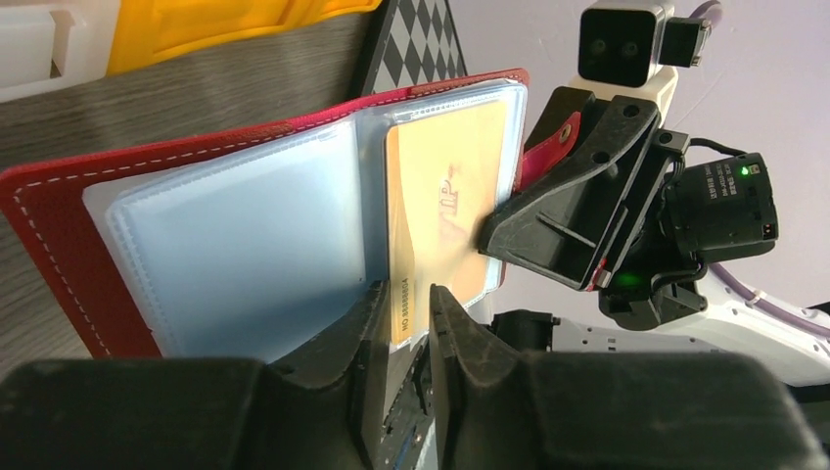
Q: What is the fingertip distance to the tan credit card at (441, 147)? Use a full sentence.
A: The distance from the fingertips to the tan credit card at (441, 147) is 2.0 inches.
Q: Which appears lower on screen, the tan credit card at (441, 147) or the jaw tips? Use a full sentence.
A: The jaw tips are lower in the frame.
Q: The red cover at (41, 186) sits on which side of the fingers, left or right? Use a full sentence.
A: To reach the red cover at (41, 186), the hand has to go left.
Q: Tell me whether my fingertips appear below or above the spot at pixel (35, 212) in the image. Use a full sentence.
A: In the image, the fingertips are below the spot at pixel (35, 212).
